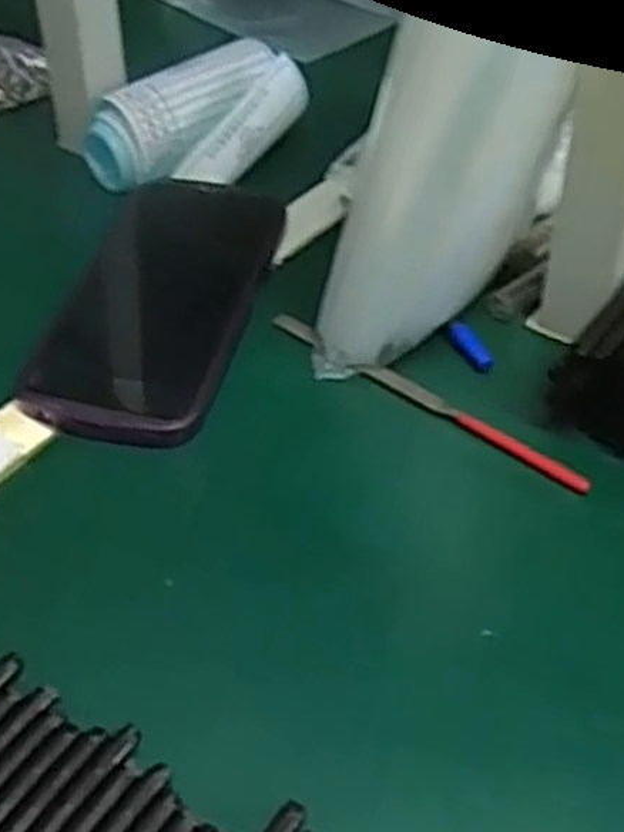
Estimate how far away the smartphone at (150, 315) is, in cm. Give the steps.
Edge pixels: (218, 186), (92, 440)
True size across the view ≈ 12.8 cm
Size in the image = √((218 − 92)² + (440 − 186)²) = 284 px
Focal length ≈ 1080 px
Distance = focal length × true size ÷ size in the image = 1080 × 12.8 ÷ 284 = 48.7 cm
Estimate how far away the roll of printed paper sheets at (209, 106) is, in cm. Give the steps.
Edge pixels: (90, 171), (306, 80)
True size across the view ≈ 12.5 cm
Size in the image = √((306 − 90)² + (171 − 80)²) = 234 px
Distance = focal length × true size ÷ size in the image = 1080 × 12.5 ÷ 234 = 57.7 cm
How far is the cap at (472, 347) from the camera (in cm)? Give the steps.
Edge pixels: (449, 323), (490, 370)
True size across the view ≈ 2.7 cm
Size in the image = √((490 − 449)² + (370 − 323)²) = 62 px
Distance = focal length × true size ÷ size in the image = 1080 × 2.7 ÷ 62 = 47.0 cm
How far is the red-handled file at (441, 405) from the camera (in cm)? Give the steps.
Edge pixels: (276, 317), (589, 489)
True size across the view ≈ 14.7 cm
Size in the image = √((589 − 276)² + (489 − 317)²) = 357 px
Distance = focal length × true size ÷ size in the image = 1080 × 14.7 ÷ 357 = 44.5 cm
